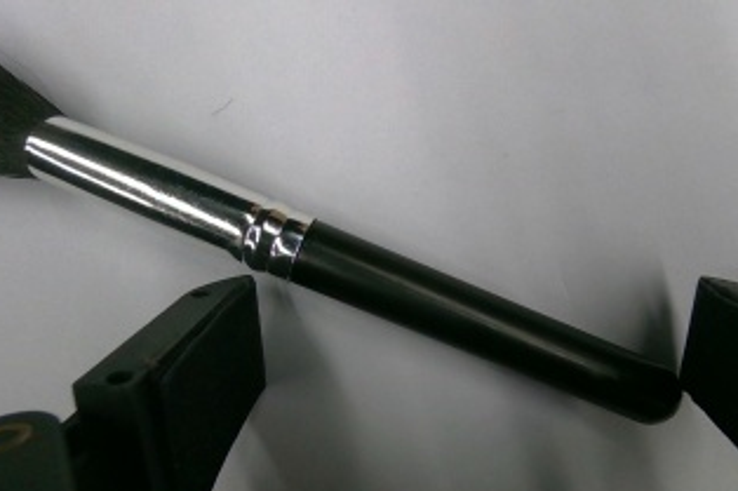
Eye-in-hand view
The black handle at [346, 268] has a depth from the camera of 86 millimeters.
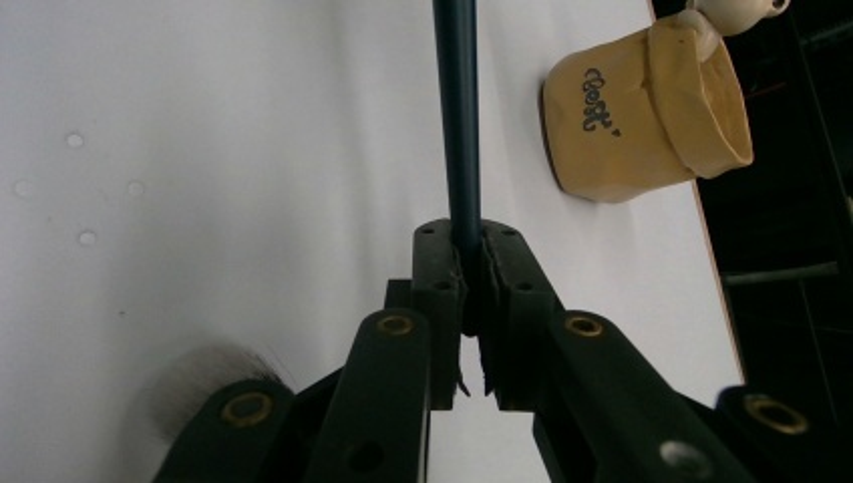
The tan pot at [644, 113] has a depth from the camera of 192 millimeters.
